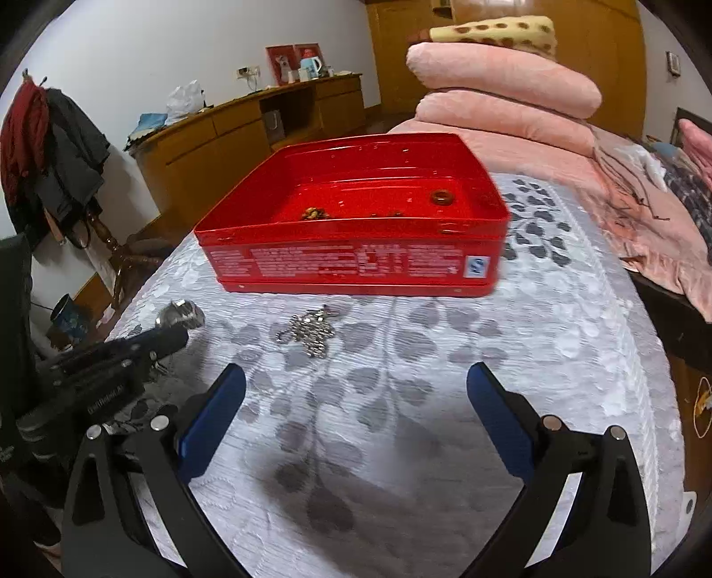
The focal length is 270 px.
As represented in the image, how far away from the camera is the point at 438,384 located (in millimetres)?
152

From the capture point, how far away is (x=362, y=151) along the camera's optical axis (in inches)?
13.25

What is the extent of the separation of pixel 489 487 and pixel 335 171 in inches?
15.33

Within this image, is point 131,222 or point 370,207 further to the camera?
point 131,222

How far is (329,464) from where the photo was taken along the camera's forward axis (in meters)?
0.13

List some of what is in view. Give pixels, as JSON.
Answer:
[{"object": "ring", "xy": [442, 196]}]

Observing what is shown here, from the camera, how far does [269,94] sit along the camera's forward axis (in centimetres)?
143.0

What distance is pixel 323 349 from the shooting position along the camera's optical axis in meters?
0.18

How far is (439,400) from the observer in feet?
0.47

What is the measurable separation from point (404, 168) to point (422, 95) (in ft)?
11.96

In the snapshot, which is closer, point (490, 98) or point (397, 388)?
point (397, 388)

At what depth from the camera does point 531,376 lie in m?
0.14

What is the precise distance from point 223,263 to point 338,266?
101 mm

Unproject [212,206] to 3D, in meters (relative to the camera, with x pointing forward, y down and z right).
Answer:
(1.433, -0.513, -0.873)

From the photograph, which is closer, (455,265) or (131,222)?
(455,265)

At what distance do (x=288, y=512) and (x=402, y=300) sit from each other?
163 mm

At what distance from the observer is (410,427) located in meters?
0.14

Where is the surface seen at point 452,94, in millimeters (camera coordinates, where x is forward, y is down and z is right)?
(671, -635, 308)
